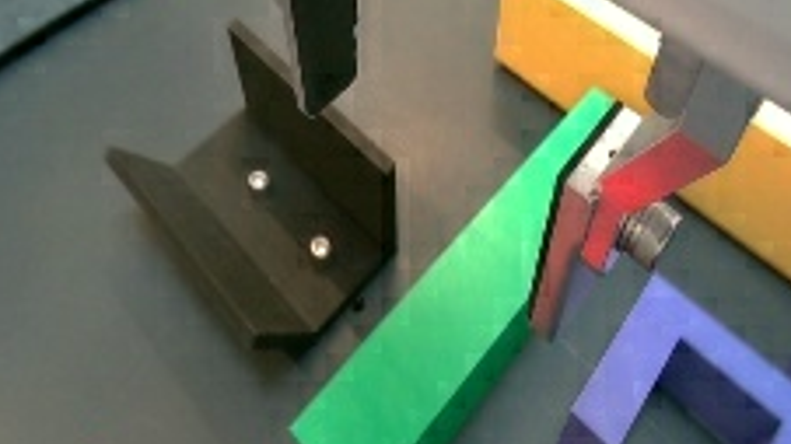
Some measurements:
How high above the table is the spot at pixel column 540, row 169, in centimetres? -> 3.6cm
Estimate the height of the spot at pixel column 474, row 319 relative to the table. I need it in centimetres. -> 3.6cm
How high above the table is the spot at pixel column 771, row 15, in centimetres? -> 19.2cm
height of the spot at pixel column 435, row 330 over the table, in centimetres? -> 3.6cm
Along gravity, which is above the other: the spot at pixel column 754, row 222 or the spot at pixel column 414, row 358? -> the spot at pixel column 414, row 358
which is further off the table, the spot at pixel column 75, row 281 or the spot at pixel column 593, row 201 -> the spot at pixel column 593, row 201
